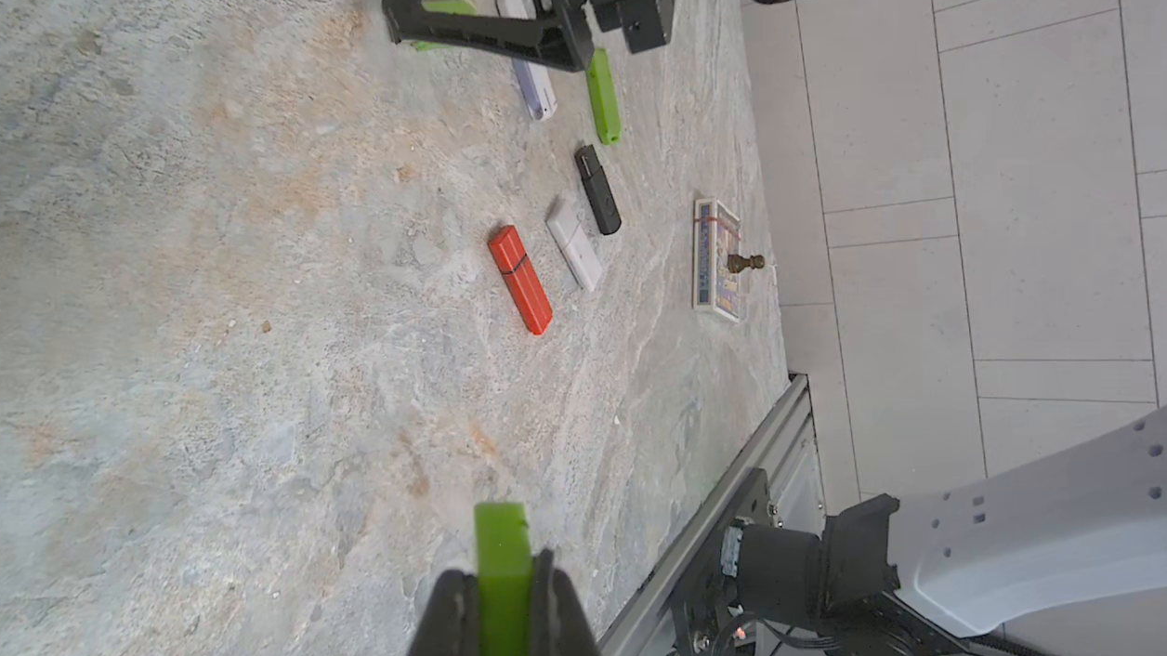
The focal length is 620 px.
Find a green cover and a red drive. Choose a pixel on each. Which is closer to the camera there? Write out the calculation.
Green cover: at (502, 531), depth ≈ 9.8 cm
Red drive: at (508, 248), depth ≈ 30.0 cm
Compare the depths: 9.8 < 30.0
Closer to the camera: green cover
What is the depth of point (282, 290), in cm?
21.1
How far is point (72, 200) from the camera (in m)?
0.16
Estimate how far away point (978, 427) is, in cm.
63.8
